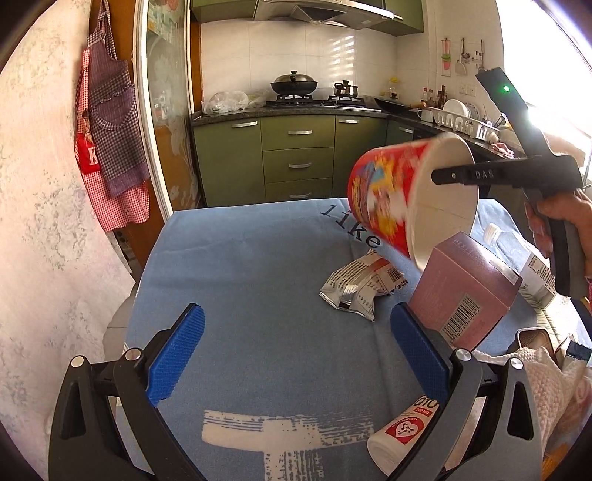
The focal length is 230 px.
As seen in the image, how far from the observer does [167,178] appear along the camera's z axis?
79.4 cm

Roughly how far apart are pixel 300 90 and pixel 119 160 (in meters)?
1.19

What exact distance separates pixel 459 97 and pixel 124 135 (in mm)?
1987

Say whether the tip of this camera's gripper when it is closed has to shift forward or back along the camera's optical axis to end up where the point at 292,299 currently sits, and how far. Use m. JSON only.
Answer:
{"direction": "forward", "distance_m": 0.077}

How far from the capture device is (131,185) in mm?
668

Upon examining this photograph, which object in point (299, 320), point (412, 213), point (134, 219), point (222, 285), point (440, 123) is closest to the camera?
point (412, 213)

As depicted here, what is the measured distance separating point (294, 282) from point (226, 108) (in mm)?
1459

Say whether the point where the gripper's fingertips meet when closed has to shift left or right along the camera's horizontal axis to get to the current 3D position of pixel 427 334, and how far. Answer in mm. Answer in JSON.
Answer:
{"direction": "right", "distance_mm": 54}

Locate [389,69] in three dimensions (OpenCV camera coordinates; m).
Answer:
(0.874, -1.598, 1.490)

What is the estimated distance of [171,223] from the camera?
279mm

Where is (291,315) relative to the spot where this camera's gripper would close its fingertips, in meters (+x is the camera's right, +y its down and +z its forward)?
(-0.002, 0.027, 0.064)

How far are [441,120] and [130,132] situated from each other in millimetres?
1656

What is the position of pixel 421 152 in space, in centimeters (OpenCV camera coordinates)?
(10.1, -7.3, 14.9)

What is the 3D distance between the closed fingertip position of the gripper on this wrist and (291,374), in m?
0.07

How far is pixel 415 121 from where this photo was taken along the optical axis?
42.98 inches

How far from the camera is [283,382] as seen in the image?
14.7 cm

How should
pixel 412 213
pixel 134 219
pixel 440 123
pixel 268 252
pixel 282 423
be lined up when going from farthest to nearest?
pixel 440 123 > pixel 134 219 > pixel 268 252 > pixel 412 213 > pixel 282 423

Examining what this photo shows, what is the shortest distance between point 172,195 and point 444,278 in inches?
38.18

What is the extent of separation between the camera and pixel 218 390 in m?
0.14

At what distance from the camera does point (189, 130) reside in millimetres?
1145

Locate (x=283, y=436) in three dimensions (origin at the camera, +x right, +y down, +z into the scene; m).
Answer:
(-0.006, 0.129, 0.113)

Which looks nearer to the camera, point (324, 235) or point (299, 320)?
point (299, 320)

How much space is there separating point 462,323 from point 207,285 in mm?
232

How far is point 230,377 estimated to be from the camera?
0.15 m

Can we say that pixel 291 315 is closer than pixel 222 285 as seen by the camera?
Yes

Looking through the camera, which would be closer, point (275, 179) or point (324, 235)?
point (324, 235)

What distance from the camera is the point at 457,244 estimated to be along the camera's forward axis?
0.490 feet
